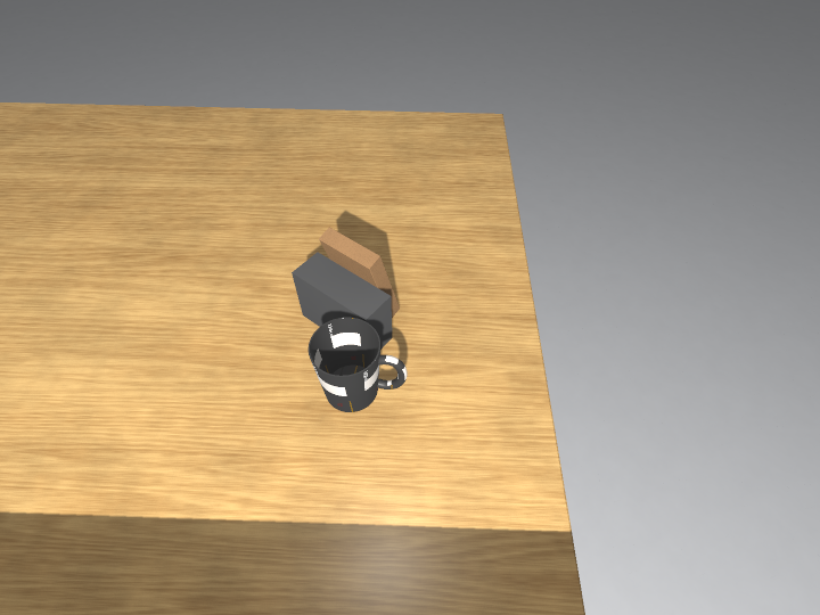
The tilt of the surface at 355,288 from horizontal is 0°.
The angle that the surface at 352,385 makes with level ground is 86°.
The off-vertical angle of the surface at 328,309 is 0°.
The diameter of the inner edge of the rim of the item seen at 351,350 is 68 mm.
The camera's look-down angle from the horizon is 51°.
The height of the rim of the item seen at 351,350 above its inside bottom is 80 mm.
